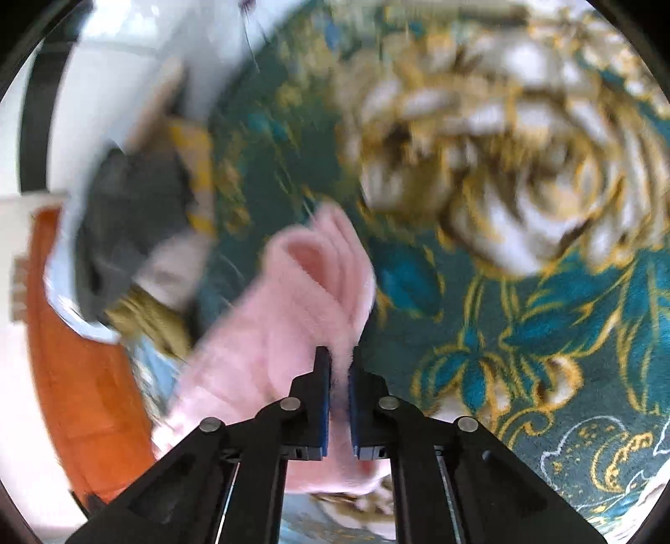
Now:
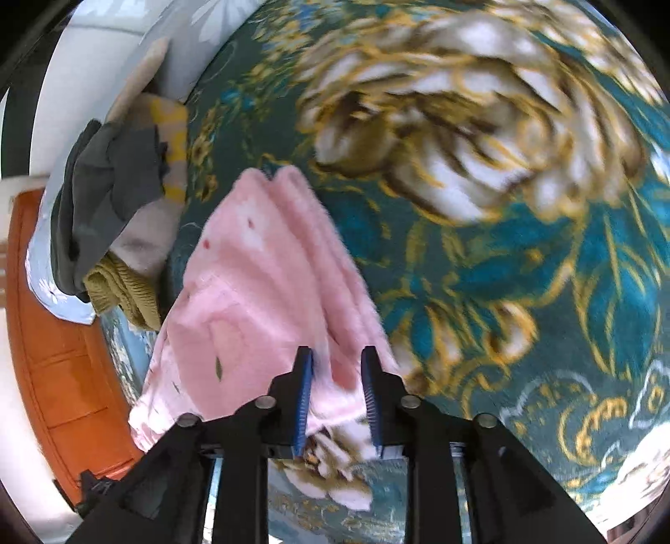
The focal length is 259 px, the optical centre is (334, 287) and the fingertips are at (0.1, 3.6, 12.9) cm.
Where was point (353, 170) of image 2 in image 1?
[405, 216]
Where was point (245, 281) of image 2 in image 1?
[281, 333]
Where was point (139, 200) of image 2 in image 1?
[162, 232]
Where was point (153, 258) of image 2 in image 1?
[181, 293]
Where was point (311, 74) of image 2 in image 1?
[348, 101]
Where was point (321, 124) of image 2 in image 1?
[365, 159]
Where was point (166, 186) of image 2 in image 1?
[190, 215]
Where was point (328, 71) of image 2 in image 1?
[368, 99]
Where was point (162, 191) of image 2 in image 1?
[187, 222]
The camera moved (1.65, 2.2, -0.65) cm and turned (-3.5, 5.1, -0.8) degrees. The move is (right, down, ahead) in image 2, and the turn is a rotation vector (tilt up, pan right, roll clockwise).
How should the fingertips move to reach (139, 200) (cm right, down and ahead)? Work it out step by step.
Same point in image 1: (162, 232)
Lens distortion: too large to triangulate
Estimated depth ≈ 17.2 cm
Right of the camera ≈ -17.4 cm
Down from the camera ≈ -7.8 cm
Offset = (right, down, depth) − fingertips = (-17.4, -7.8, 17.2) − (0.1, 3.6, 12.9) = (-17.5, -11.4, 4.3) cm
Would the fingertips close on that exact spot? no
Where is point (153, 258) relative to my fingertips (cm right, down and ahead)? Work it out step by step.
Same point in image 1: (181, 293)
Lens distortion: too large to triangulate
Estimated depth ≈ 26.0 cm
Right of the camera ≈ -22.3 cm
Down from the camera ≈ -3.5 cm
Offset = (right, down, depth) − fingertips = (-22.3, -3.5, 26.0) − (0.1, 3.6, 12.9) = (-22.4, -7.1, 13.1) cm
Would the fingertips close on that exact spot? no
